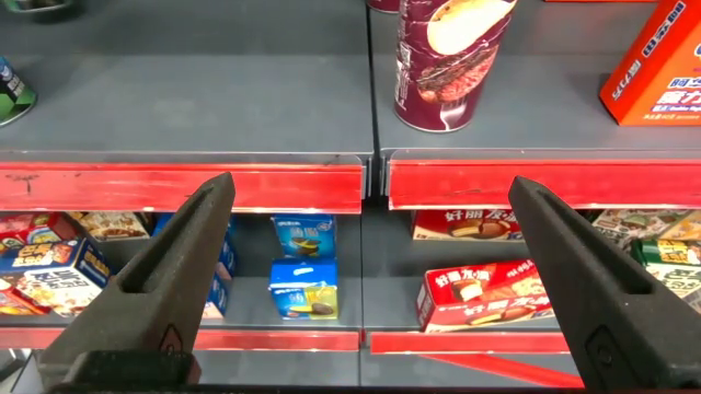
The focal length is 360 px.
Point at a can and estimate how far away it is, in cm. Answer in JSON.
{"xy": [451, 29], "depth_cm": 22.9}
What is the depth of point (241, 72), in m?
0.352
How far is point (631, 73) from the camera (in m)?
0.257
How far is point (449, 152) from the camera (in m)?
0.284
